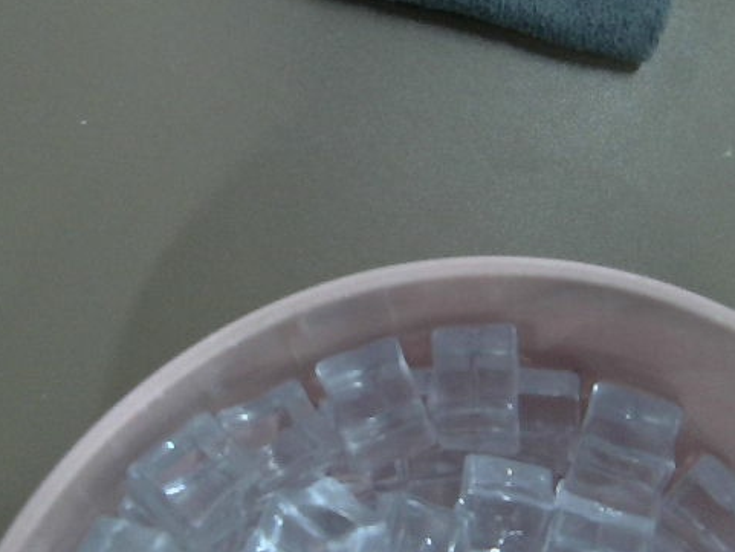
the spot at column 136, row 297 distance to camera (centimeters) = 22
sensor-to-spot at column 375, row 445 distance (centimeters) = 18
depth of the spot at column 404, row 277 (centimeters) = 18
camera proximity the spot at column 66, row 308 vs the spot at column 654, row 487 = spot at column 654, row 487
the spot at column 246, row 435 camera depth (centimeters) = 18
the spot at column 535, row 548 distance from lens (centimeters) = 17
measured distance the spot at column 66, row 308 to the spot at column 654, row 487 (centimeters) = 18
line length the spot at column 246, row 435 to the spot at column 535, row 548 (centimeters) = 8
